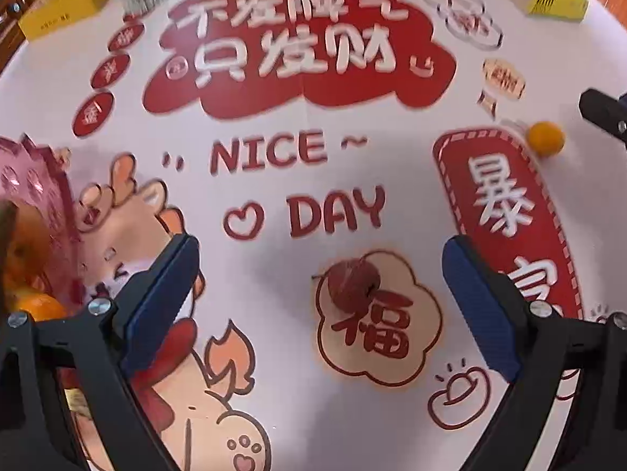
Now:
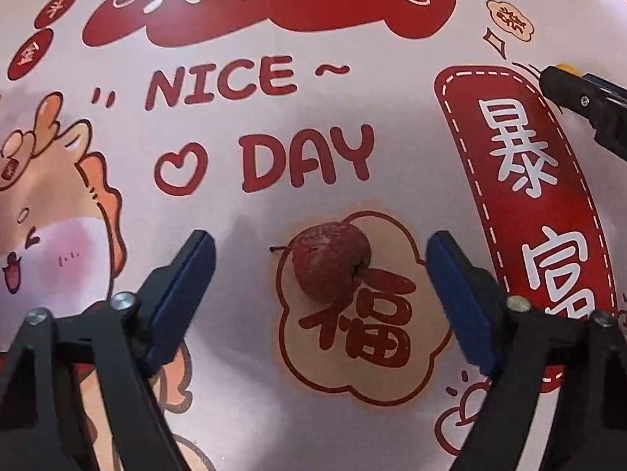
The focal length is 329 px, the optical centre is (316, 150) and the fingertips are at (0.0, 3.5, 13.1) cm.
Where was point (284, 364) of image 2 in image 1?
[321, 356]
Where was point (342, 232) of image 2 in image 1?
[360, 265]
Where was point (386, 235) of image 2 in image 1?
[392, 266]
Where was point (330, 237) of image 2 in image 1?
[352, 269]
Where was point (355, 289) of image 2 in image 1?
[370, 304]
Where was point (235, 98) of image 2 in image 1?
[281, 166]
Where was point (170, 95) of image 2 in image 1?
[230, 163]
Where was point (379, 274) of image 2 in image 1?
[387, 293]
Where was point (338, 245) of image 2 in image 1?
[357, 274]
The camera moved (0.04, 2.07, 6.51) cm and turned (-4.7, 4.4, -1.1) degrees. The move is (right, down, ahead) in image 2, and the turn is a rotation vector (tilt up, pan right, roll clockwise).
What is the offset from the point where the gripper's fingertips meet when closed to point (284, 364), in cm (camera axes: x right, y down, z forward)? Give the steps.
Same point in image 1: (321, 356)
Lens distortion: too large to triangulate
Depth ≈ 11.7 cm
Right of the camera ≈ -1.4 cm
Down from the camera ≈ 9.0 cm
Offset = (right, down, depth) − fingertips = (-1.4, 9.0, 11.7) − (0.0, 3.5, 13.1) = (-1.4, 5.5, -1.4) cm
Between the fingers? no
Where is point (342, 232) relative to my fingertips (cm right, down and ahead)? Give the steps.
Same point in image 1: (360, 265)
Lens distortion: too large to triangulate
Depth ≈ 12.0 cm
Right of the camera = (x − centre x) × depth / focal length = (342 − 316) × 12.0 / 329 = 0.9 cm
Down from the camera = (y − centre y) × depth / focal length = (232 − 150) × 12.0 / 329 = 3.0 cm
Offset = (right, down, depth) − fingertips = (0.9, 3.0, 12.0) − (0.0, 3.5, 13.1) = (0.9, -0.5, -1.1) cm
Between the fingers? yes
